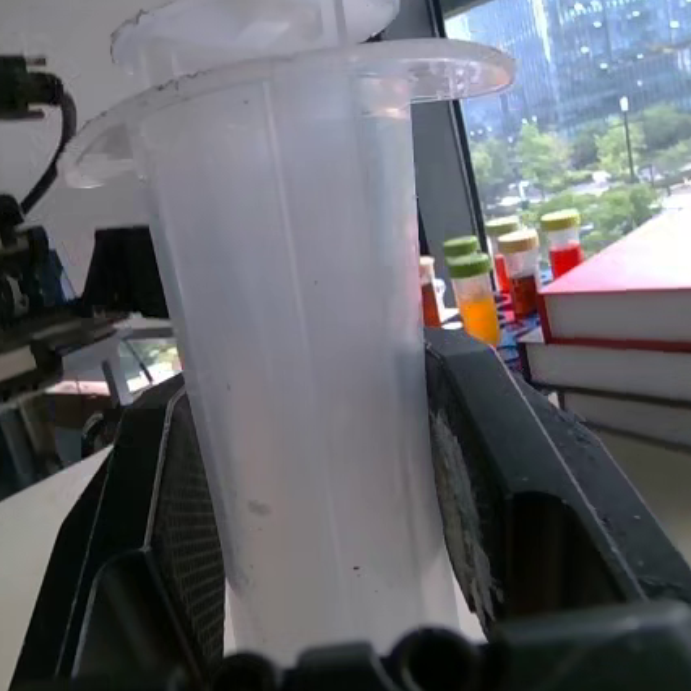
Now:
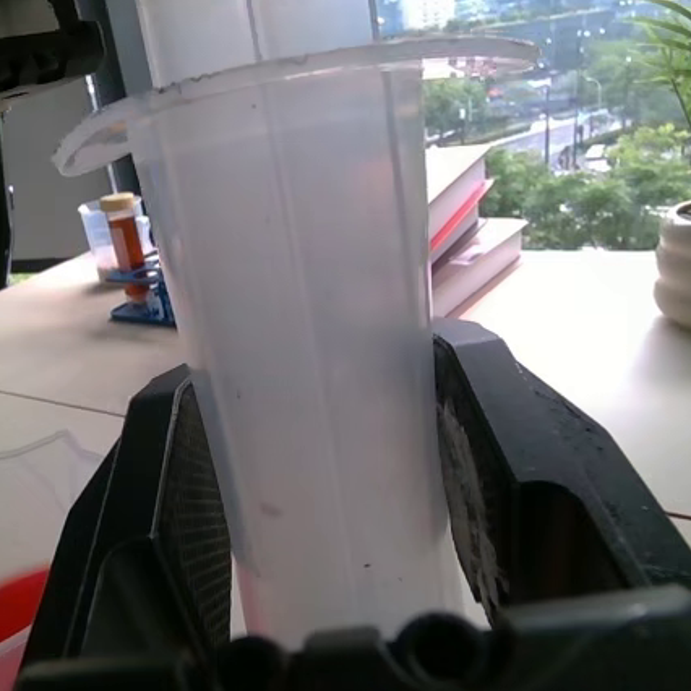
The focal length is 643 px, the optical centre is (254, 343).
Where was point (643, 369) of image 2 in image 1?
out of view
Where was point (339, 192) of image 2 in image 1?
moved
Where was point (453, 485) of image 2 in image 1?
on the gripper
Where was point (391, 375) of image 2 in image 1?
moved
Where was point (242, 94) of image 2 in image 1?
moved
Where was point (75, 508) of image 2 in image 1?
on the gripper
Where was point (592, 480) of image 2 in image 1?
on the gripper
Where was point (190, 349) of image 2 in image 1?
moved
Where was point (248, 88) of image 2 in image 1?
moved
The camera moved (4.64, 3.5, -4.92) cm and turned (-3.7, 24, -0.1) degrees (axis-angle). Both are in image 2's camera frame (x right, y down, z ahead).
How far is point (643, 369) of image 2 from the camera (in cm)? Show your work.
Match in image 1: out of view, so can't triangulate
Estimated depth ≈ 38.7 cm
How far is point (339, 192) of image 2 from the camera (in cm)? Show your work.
Match in image 1: it moved, so can't triangulate
Estimated depth ≈ 7.4 cm
